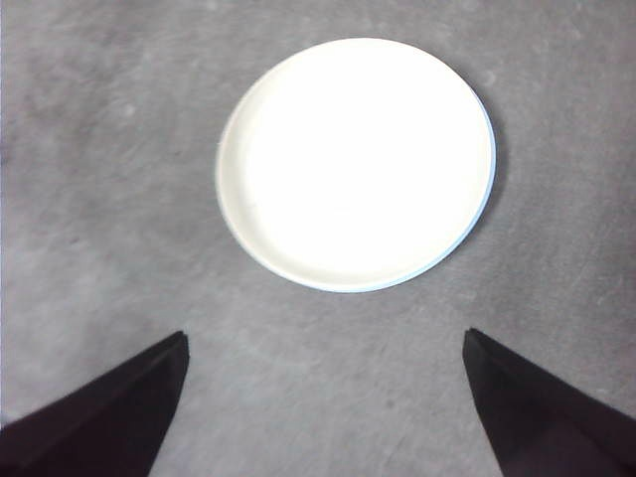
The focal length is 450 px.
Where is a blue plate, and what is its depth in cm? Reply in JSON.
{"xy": [487, 174], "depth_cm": 31.5}
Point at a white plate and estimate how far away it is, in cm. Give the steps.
Position in the image: (357, 162)
Edge pixels: (259, 261), (452, 69)
Span in pixels = √((452 - 259)² + (261 - 69)²) = 272 px
Actual span ≈ 20.7 cm
Distance from the camera = focal length · actual span / span in pixels = 450 · 20.7 / 272 = 34.2 cm
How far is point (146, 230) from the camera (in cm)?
39.4
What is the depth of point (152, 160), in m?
0.415
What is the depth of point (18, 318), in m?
0.399
